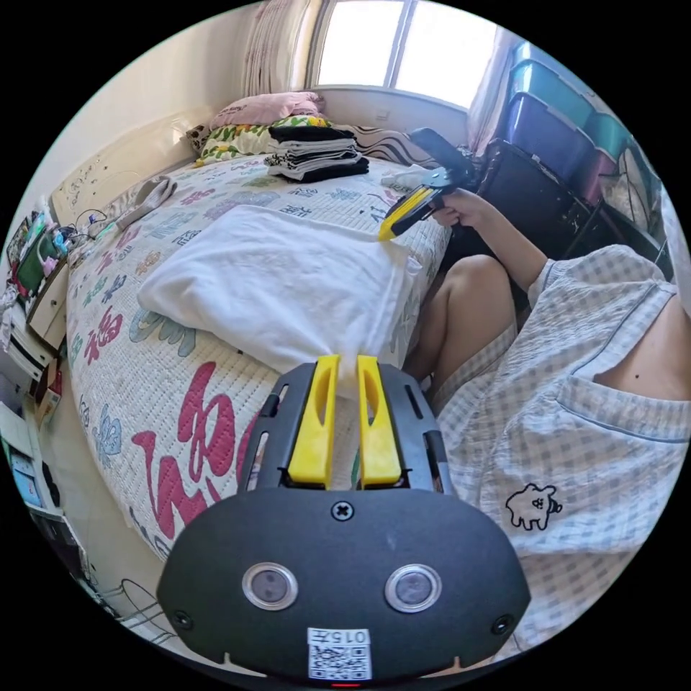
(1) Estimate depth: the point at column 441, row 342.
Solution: Estimated at 46.6cm.
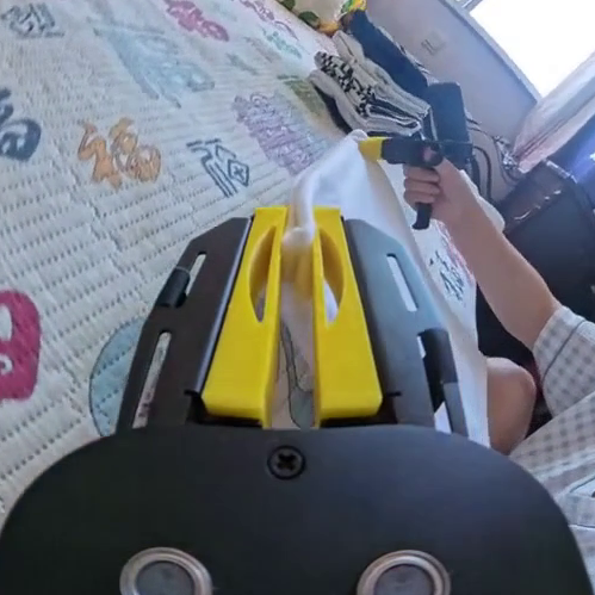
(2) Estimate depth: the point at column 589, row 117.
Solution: Estimated at 95.5cm.
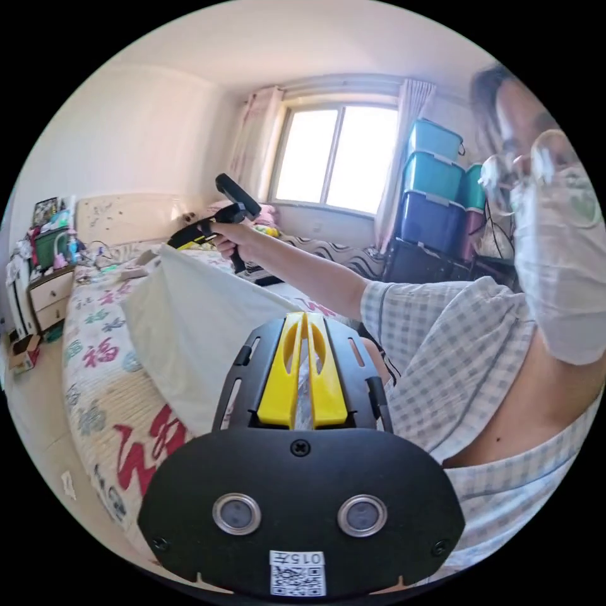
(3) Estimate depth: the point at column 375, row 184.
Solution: Estimated at 153.0cm.
